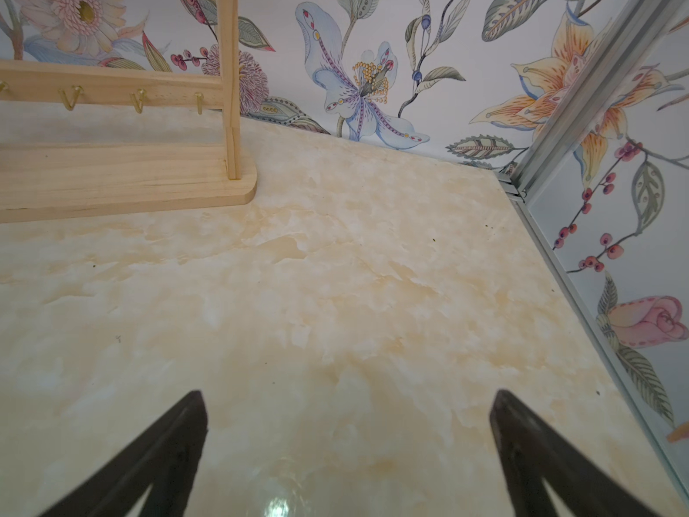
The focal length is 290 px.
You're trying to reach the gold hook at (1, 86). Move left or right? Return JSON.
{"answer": "left"}
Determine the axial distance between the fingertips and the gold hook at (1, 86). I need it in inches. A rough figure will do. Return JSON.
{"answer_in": 6}
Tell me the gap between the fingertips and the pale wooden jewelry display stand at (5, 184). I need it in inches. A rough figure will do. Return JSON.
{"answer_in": 12}
